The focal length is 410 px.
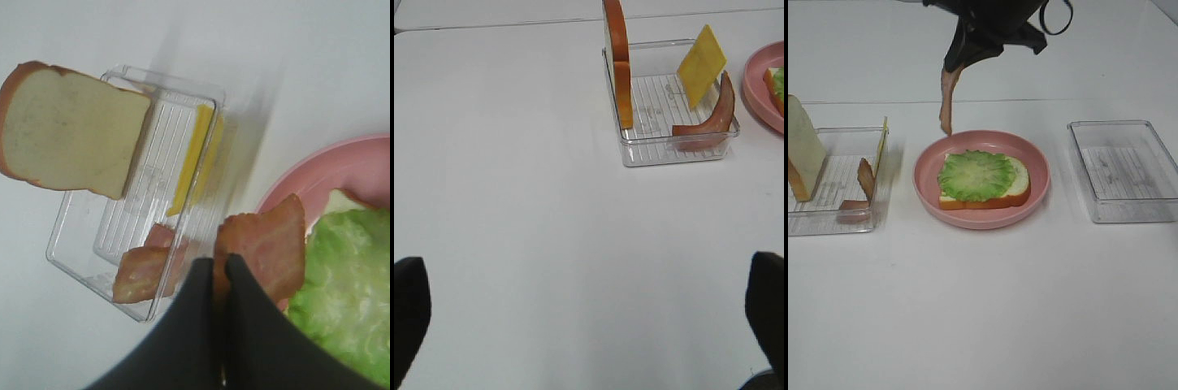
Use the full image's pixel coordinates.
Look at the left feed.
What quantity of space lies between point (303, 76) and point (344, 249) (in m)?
0.14

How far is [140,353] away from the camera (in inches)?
2.92

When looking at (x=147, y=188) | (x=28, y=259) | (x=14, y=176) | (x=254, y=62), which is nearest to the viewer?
(x=14, y=176)

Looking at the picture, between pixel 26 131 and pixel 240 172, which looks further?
pixel 240 172

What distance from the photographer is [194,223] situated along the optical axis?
355 millimetres

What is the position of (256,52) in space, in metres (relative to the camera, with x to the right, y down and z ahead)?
(0.052, -0.122, 0.343)

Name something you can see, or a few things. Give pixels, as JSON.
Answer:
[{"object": "bacon strip", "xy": [266, 249]}]

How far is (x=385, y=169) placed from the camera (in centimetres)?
27.7

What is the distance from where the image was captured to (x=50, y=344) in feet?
1.46

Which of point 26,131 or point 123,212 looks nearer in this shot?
point 26,131

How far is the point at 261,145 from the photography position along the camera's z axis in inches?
12.98

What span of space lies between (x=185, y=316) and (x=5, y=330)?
0.47 meters

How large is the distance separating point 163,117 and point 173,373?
0.33 m

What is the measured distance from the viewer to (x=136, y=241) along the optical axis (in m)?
0.39

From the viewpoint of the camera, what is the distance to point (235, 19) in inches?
13.96

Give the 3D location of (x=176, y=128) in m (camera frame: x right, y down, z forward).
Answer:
(-0.018, -0.062, 0.374)

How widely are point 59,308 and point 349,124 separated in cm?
34.0

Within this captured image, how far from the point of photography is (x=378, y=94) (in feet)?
0.95
